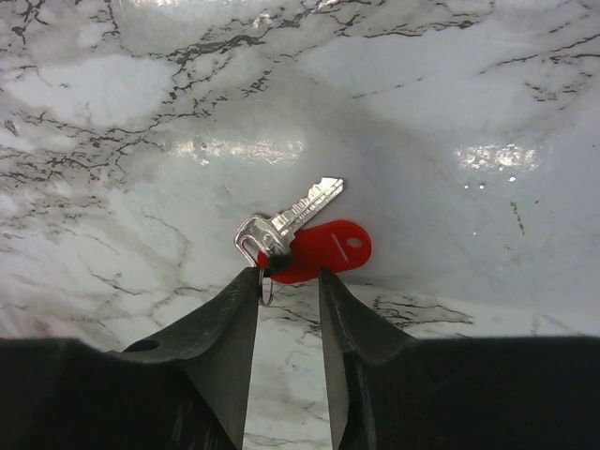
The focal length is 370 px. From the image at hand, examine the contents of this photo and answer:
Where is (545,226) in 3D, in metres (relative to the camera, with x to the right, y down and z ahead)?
(0.080, 0.000, 0.120)

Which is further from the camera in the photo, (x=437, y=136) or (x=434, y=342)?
(x=437, y=136)

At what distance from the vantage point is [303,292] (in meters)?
0.16

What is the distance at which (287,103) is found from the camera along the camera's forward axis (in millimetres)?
120

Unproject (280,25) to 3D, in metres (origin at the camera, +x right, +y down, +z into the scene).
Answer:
(-0.006, -0.060, 0.109)

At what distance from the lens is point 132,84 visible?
13.1cm

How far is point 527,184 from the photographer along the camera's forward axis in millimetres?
115

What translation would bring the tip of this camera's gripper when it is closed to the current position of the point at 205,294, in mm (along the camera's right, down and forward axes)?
(-41, 13, 30)

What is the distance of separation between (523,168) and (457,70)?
3.7 centimetres

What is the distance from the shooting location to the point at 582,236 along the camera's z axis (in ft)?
0.39

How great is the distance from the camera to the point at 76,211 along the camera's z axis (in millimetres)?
171

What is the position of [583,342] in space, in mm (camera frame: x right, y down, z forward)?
(26, 11, 34)

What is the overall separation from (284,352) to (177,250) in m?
0.07

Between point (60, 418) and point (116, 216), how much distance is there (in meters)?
0.15

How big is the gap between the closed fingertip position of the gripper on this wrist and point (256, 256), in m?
0.02

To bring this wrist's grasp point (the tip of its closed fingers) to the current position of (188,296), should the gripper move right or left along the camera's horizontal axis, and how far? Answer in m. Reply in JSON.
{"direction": "left", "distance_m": 0.050}

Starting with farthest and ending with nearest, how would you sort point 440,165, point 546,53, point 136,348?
point 440,165, point 546,53, point 136,348

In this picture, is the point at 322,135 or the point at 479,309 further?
the point at 479,309

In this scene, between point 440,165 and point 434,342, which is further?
point 440,165

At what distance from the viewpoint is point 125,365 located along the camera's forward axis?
42mm

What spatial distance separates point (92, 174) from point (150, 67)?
59 mm

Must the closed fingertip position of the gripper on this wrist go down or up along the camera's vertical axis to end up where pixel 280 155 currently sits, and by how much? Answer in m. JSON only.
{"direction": "up", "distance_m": 0.045}

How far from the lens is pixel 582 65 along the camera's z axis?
0.314ft

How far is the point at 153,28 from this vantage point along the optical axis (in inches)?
4.67

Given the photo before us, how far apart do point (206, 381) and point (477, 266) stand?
107 millimetres

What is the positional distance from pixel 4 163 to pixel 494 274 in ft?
0.71

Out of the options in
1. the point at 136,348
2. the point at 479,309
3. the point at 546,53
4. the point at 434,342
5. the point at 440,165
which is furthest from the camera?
the point at 479,309
